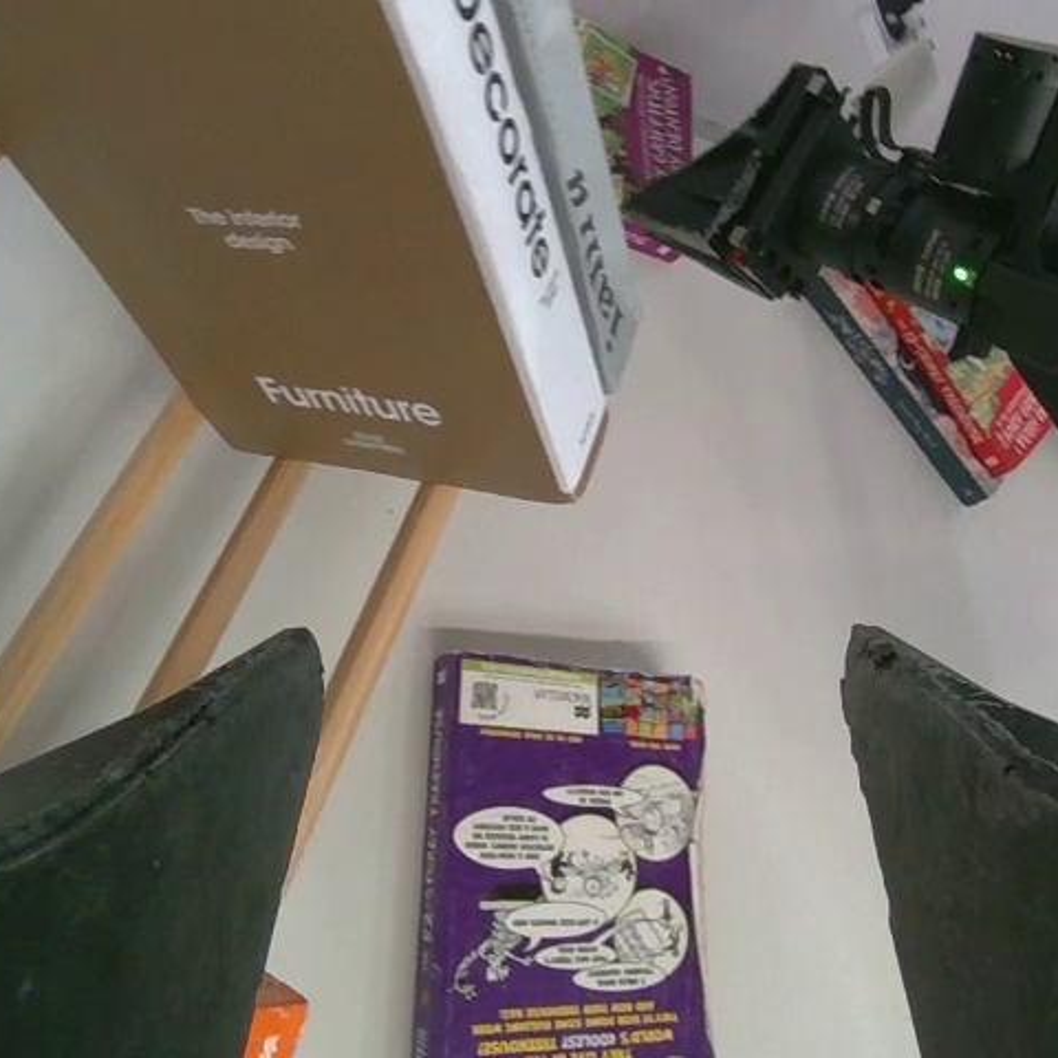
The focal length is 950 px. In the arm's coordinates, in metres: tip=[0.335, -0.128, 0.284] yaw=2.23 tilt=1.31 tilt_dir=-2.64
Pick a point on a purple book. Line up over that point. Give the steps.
Purple book: pixel (556, 937)
Going straight down, the gripper lands at: (224, 809)
Gap right in the image ~ 0.138 m
Gap up in the image ~ -0.047 m
Image right, in the arm's axes = (cos(yaw), sin(yaw)) = (cos(2.23), sin(2.23)) = (-0.612, 0.790)
Image up, in the arm's axes = (-sin(yaw), cos(yaw)) = (-0.790, -0.612)
Move = gap right * image right + gap up * image up = 0.138 * (-0.612, 0.790) + (-0.047) * (-0.790, -0.612) = (-0.047, 0.138) m
Target = tip + move = (0.335, -0.128) + (-0.047, 0.138) = (0.288, 0.010) m
Distance to move = sqrt((-0.047)**2 + 0.138**2) = 0.146 m
Lined up to begin with (within 0.02 m)? 0.146 >= 0.02, so no
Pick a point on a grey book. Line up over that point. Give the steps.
Grey book: pixel (583, 188)
Going straight down, the gripper lands at: (224, 809)
Gap right in the image ~ 0.052 m
Gap up in the image ~ 0.185 m
Image right, in the arm's axes = (cos(yaw), sin(yaw)) = (cos(2.23), sin(2.23)) = (-0.612, 0.790)
Image up, in the arm's axes = (-sin(yaw), cos(yaw)) = (-0.790, -0.612)
Move = gap right * image right + gap up * image up = 0.052 * (-0.612, 0.790) + 0.185 * (-0.790, -0.612) = (-0.178, -0.072) m
Target = tip + move = (0.335, -0.128) + (-0.178, -0.072) = (0.157, -0.200) m
Distance to move = sqrt((-0.178)**2 + (-0.072)**2) = 0.192 m
Lined up to begin with (within 0.02 m)? 0.192 >= 0.02, so no
